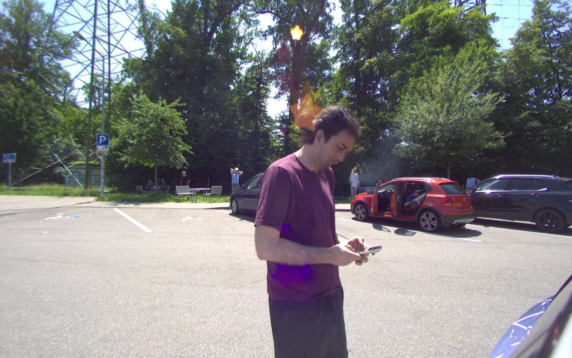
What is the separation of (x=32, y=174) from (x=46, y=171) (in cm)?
972

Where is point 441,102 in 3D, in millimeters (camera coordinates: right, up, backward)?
(9221, 4389, -17803)

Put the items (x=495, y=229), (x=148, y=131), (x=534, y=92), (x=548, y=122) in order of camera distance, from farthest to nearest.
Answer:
(x=534, y=92), (x=548, y=122), (x=148, y=131), (x=495, y=229)

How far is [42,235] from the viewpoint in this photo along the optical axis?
23.9ft

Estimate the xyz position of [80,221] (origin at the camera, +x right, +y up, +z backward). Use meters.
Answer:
(-6.59, -1.31, -9.55)

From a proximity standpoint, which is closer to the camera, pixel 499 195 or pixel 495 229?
pixel 495 229

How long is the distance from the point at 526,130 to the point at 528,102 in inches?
113

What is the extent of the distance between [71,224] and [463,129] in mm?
18012

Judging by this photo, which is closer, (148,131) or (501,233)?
(501,233)

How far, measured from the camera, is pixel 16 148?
1056 inches

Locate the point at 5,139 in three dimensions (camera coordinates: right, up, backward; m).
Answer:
(-24.99, 3.36, -26.38)

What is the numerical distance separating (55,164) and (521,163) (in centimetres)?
5676

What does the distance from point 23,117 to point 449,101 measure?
3342cm

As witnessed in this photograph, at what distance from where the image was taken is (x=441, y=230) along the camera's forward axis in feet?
27.4

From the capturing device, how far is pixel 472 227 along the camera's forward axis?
354 inches

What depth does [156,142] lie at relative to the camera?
17.9m

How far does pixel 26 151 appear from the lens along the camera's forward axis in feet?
87.7

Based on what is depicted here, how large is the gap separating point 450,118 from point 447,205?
9.63 metres

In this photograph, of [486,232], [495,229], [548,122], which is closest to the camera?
[486,232]

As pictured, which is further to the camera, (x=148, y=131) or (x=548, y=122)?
(x=548, y=122)

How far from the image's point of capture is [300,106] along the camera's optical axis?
1419mm

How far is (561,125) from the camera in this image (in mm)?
19737

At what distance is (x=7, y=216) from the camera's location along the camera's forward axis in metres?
10.6
